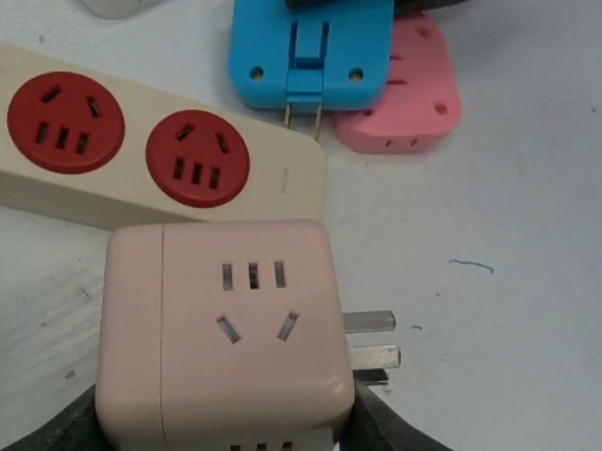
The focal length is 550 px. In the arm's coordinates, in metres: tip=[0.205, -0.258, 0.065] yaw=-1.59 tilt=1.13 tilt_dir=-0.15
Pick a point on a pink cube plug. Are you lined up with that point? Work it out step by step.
Pink cube plug: pixel (225, 344)
Spot straight below the gripper: (234, 389)
Gap right in the picture ≈ -0.009 m
Gap up in the picture ≈ 0.007 m
Picture right, in the arm's axes = (cos(yaw), sin(yaw)) = (cos(-1.59), sin(-1.59)) = (-0.019, -1.000)
Picture up, in the arm's axes = (-sin(yaw), cos(yaw)) = (1.000, -0.019)
Move = gap right × picture right + gap up × picture up = -0.009 × (-0.019, -1.000) + 0.007 × (1.000, -0.019) = (0.007, 0.009) m
New position = tip + move = (0.205, -0.258) + (0.007, 0.009) = (0.212, -0.249) m
Distance to move = √(0.007² + 0.009²) = 0.011 m
Lined up (within 0.02 m)? 0.011 < 0.02, so yes
